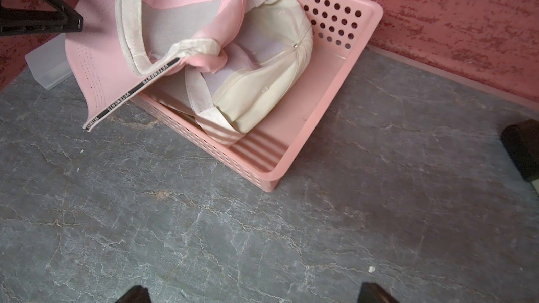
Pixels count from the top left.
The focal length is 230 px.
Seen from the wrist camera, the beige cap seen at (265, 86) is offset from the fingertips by 1.4 cm to the right.
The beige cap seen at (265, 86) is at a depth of 26.8 cm.
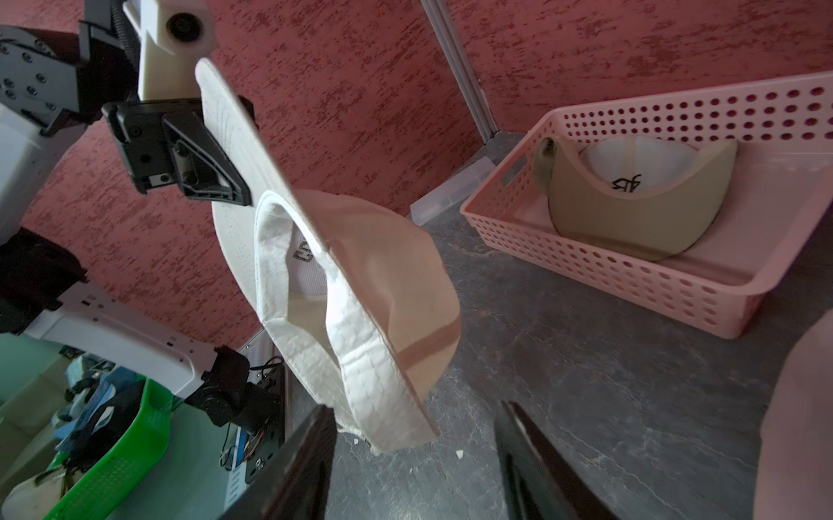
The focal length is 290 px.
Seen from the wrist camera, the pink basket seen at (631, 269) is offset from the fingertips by 20.8 cm to the right.
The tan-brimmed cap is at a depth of 36.1 cm.
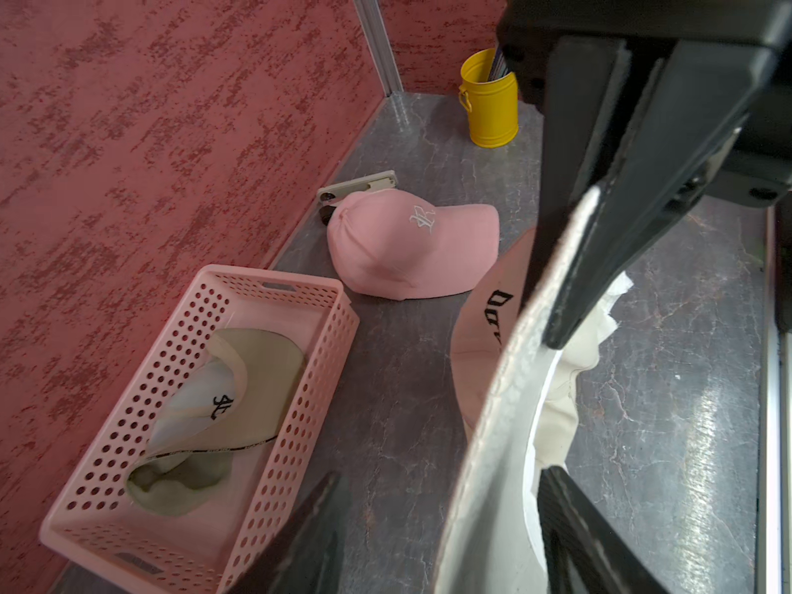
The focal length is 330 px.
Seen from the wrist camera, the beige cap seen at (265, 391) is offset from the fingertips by 23.9 cm to the left.
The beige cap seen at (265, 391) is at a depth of 44.7 cm.
